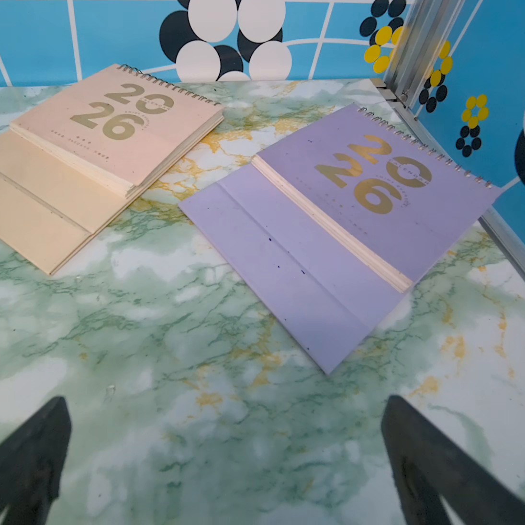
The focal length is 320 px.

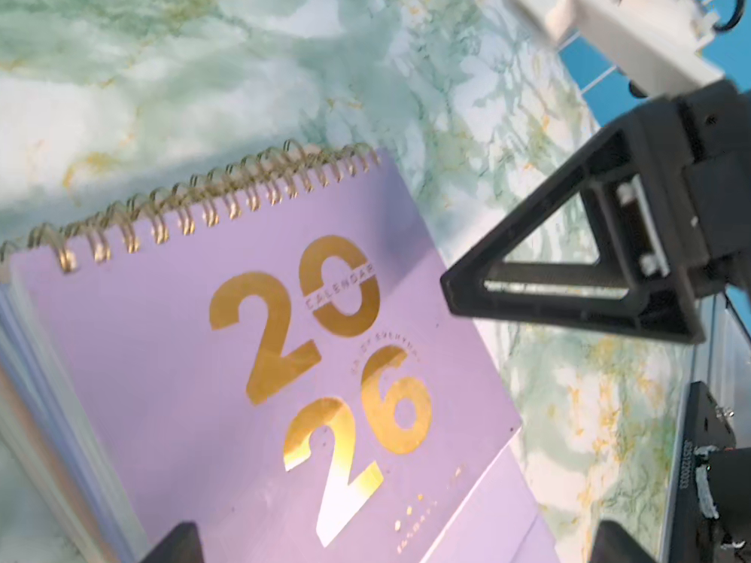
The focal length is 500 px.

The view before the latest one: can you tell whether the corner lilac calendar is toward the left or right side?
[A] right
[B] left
[A] right
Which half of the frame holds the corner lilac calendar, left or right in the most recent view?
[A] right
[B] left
[B] left
